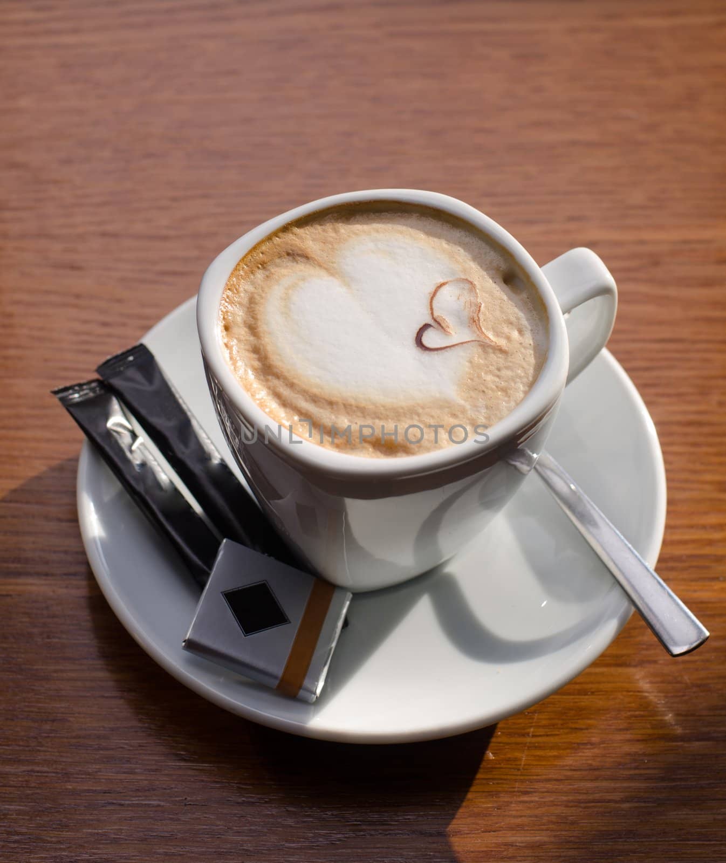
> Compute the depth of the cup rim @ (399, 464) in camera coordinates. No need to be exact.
approx. 27 centimetres
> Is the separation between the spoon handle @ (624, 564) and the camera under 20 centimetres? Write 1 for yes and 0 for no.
0
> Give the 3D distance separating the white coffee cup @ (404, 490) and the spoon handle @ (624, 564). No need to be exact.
approx. 7 centimetres
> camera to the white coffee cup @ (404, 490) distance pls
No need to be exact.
approx. 27 centimetres
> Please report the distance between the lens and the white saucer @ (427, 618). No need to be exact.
approx. 31 centimetres
